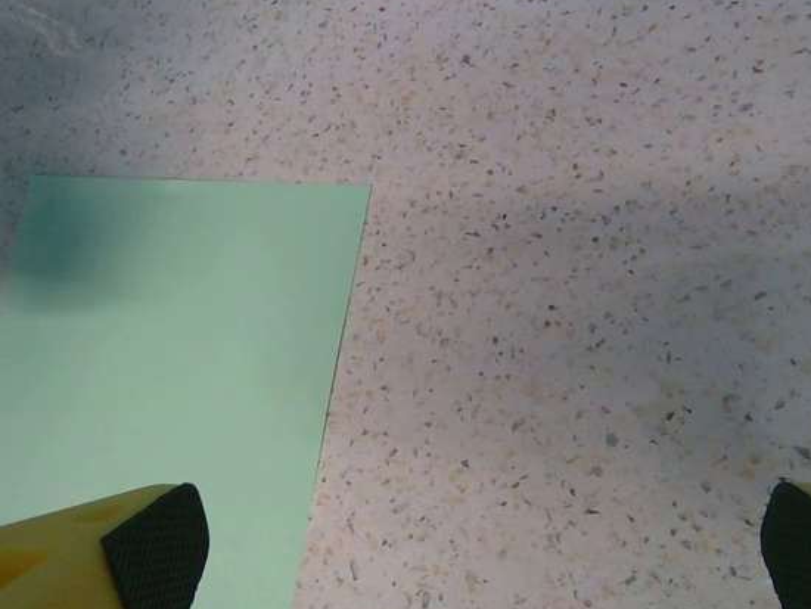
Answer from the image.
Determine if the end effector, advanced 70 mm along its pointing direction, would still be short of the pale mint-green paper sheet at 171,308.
yes
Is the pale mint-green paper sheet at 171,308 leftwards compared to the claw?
yes
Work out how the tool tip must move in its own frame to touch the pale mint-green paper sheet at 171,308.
128 mm left / 37 mm down / 144 mm forward
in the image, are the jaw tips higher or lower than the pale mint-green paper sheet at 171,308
lower
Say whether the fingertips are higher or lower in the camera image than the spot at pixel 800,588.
higher
